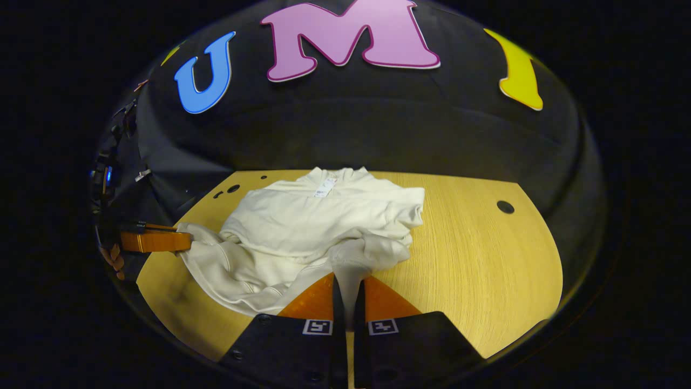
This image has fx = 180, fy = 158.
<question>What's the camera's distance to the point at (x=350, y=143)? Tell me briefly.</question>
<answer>Around 43.9 centimetres.</answer>
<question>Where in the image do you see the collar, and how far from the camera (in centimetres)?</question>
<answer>(x=340, y=175), 50.8 centimetres</answer>
